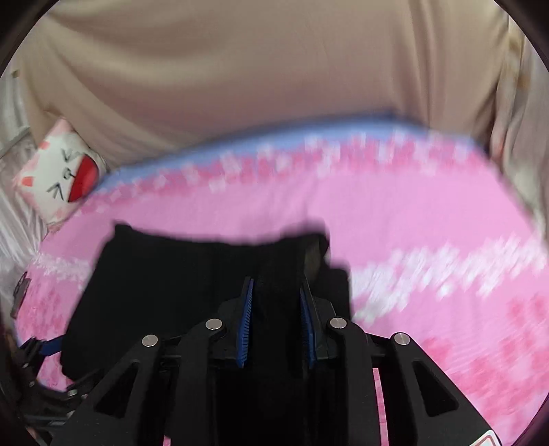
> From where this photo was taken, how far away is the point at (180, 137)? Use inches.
19.0 inches.
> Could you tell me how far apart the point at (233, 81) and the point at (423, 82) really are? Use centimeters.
38.5 centimeters.
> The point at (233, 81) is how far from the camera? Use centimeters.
32.1 centimeters.
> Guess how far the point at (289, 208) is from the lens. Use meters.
0.277 meters.
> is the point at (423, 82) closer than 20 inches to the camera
Yes.
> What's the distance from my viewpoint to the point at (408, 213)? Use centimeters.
22.8 centimeters.
